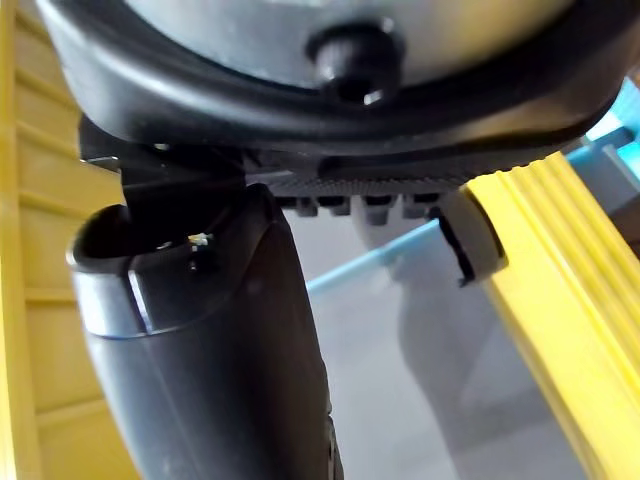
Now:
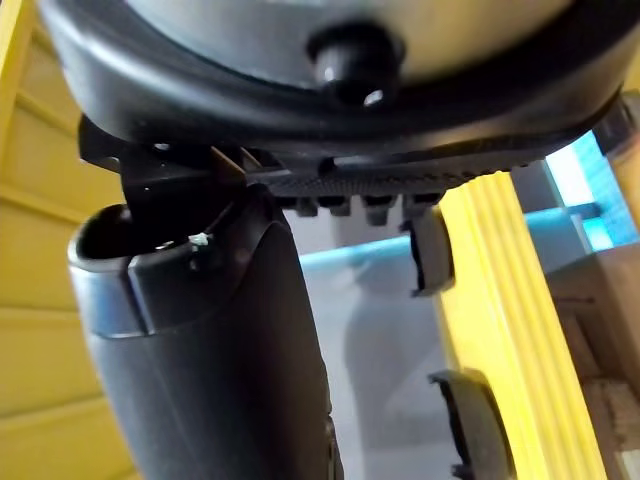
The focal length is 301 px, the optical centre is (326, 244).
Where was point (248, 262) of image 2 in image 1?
on the gripper
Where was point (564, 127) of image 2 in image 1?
on the gripper
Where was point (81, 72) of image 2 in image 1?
on the gripper
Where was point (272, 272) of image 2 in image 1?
on the gripper
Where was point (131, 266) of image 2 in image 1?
on the gripper
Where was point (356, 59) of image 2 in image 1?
on the gripper
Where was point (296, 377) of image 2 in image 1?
on the gripper
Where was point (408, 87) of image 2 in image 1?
on the gripper
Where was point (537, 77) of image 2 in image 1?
on the gripper
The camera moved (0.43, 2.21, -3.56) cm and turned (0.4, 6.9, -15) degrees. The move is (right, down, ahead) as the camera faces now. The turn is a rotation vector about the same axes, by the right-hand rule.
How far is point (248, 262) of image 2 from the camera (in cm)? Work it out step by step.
In image 1: it moves with the camera, so can't triangulate
Depth ≈ 5.8 cm
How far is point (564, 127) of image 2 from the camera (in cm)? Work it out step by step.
In image 1: it moves with the camera, so can't triangulate
Depth ≈ 6.1 cm
